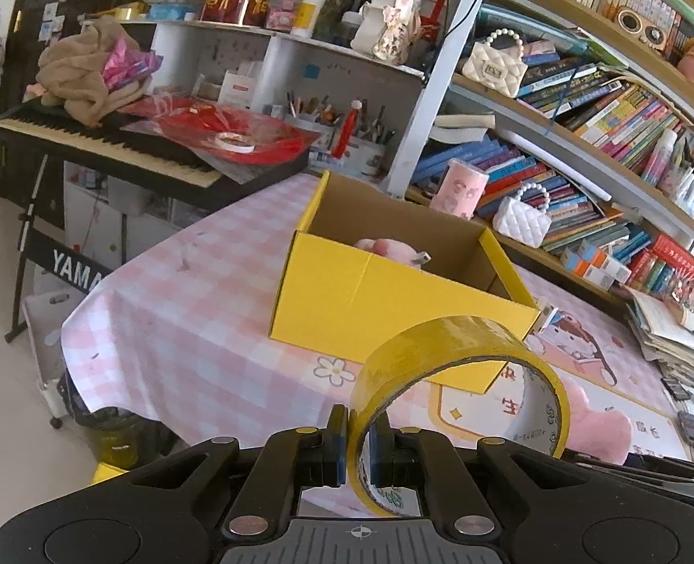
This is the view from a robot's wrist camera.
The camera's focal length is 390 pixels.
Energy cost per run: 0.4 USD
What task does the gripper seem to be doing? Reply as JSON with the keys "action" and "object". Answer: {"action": "holding or moving", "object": "roll of tape"}
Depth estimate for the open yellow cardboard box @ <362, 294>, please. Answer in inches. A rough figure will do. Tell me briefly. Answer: About 13 inches.
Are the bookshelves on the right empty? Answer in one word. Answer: No
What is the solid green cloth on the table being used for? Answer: The cloth on the table is not solid green; it is pink and white checked, and it covers the table.
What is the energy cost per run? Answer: The energy cost per run is 0.4 USD.
